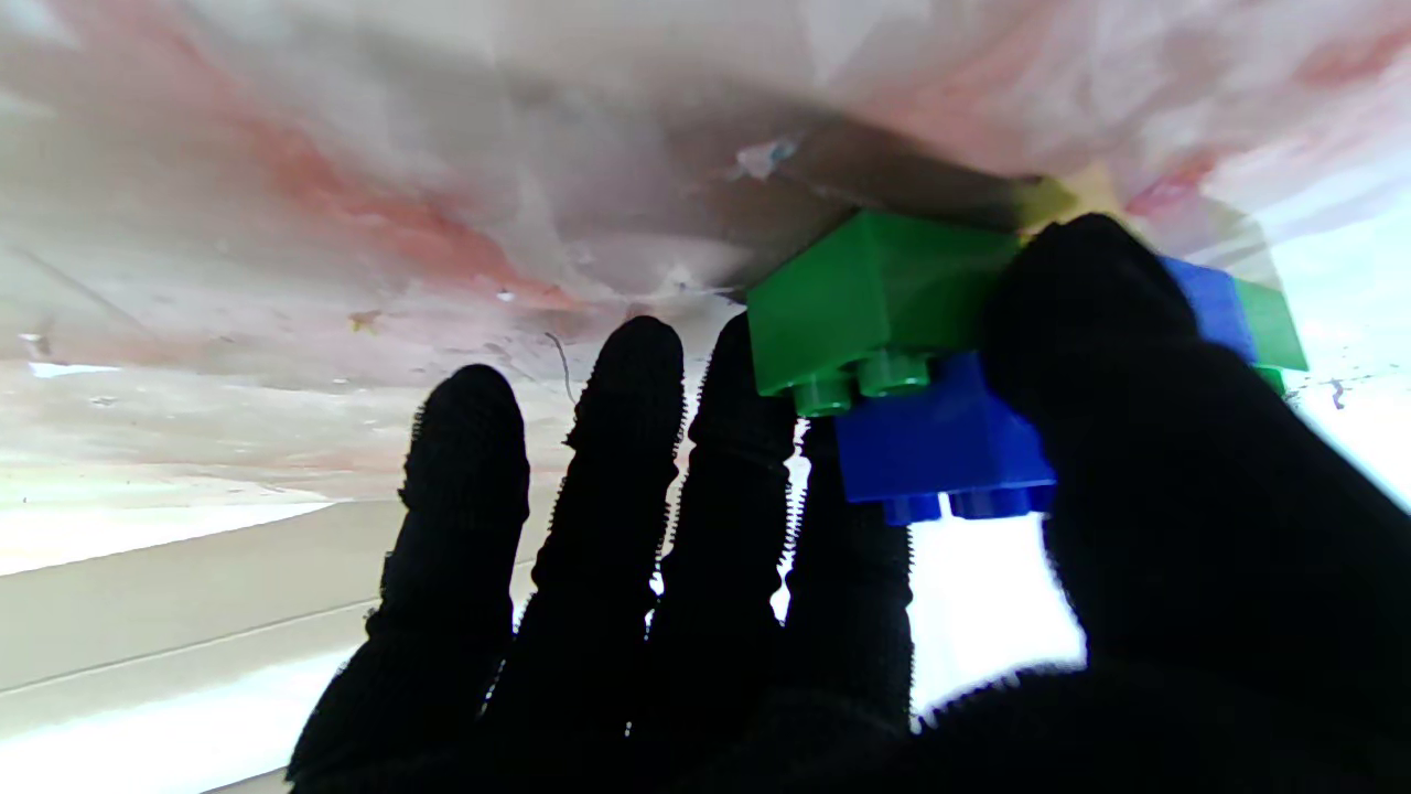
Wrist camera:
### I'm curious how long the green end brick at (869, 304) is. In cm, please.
4.3 cm

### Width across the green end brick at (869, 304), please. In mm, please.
24 mm

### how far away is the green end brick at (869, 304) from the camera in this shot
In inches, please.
3.2 in

